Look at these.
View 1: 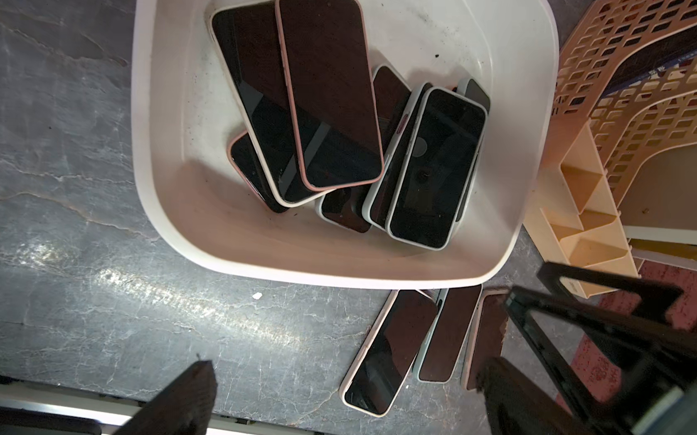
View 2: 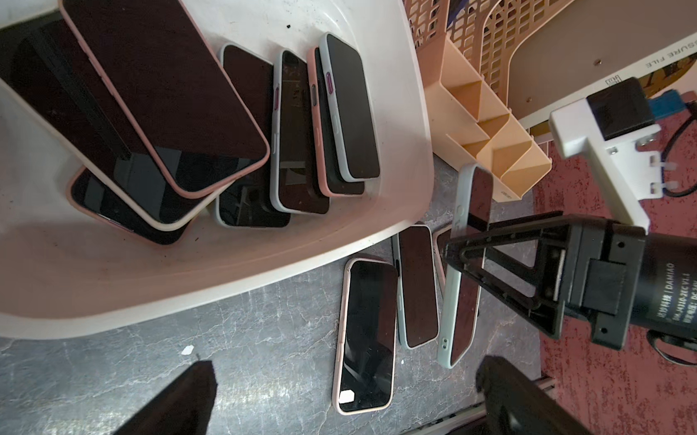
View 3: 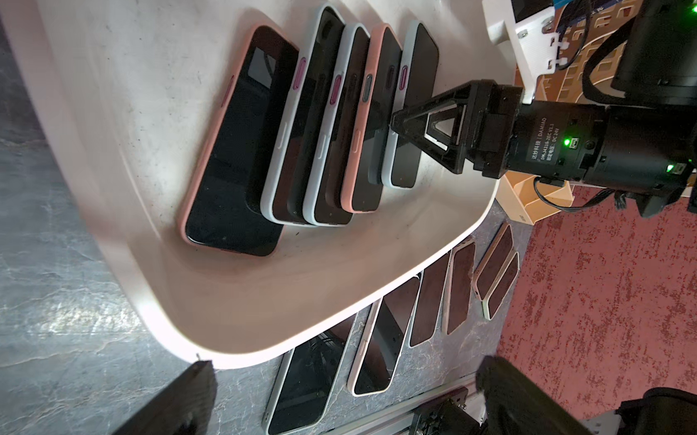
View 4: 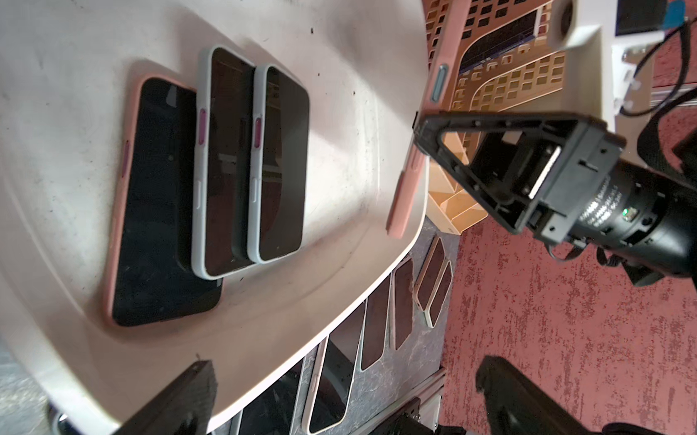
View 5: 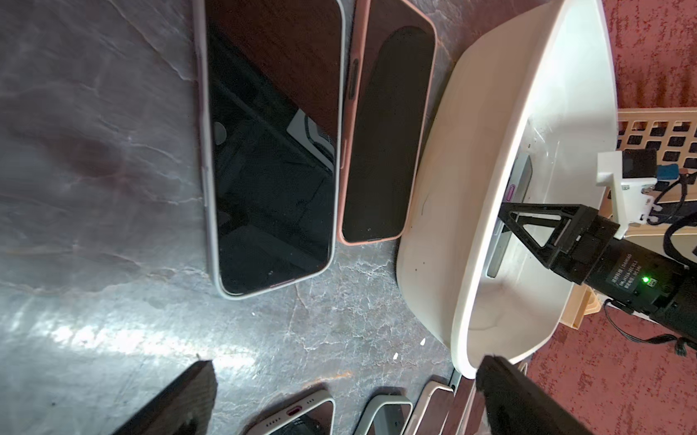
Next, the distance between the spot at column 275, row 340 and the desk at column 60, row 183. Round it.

13 centimetres

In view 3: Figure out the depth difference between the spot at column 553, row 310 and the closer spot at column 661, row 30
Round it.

54 centimetres

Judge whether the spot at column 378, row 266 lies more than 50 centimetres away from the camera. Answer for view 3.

no

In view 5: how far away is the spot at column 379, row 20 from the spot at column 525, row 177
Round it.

33 centimetres

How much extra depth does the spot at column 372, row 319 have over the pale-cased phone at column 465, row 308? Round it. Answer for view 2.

9 centimetres

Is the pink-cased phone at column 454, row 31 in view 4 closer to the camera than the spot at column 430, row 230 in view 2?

yes

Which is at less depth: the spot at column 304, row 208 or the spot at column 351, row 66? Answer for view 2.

the spot at column 304, row 208

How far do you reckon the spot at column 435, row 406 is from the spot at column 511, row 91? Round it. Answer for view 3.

50 centimetres

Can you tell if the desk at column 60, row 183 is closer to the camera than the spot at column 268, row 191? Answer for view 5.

yes

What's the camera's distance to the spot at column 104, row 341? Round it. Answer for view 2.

19 centimetres

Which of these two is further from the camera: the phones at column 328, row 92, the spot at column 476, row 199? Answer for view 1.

the spot at column 476, row 199

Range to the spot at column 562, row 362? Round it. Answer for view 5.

73 centimetres

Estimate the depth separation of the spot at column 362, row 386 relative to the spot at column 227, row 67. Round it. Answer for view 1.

12 centimetres

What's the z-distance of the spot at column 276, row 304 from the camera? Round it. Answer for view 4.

24 centimetres

